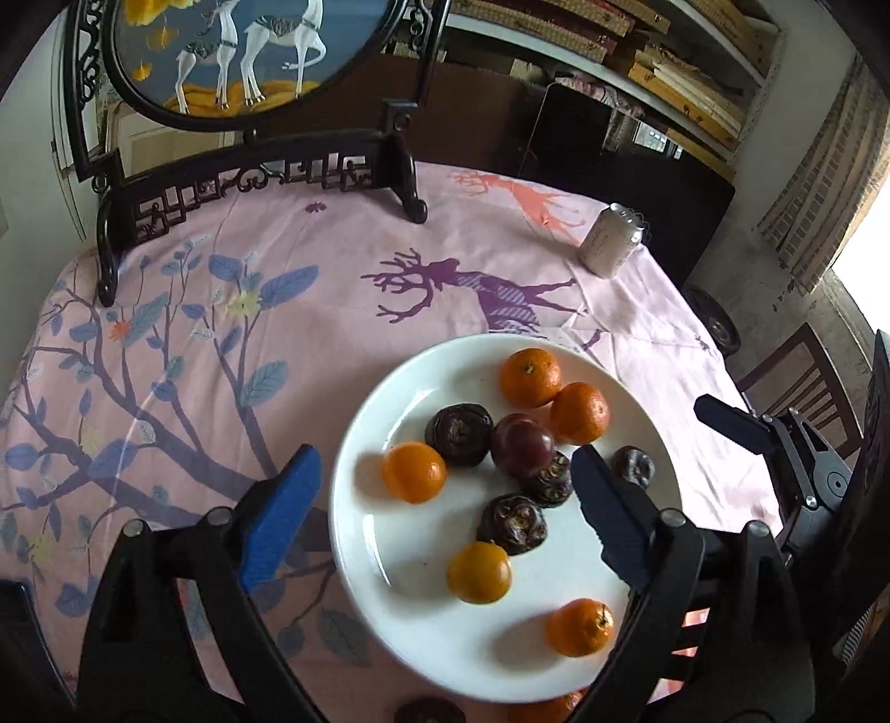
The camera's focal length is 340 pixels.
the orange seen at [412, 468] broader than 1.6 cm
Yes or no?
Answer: yes
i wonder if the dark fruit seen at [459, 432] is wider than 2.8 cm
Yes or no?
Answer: yes
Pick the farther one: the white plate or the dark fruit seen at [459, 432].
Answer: the dark fruit
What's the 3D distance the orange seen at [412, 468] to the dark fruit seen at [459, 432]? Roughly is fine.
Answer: ~4 cm
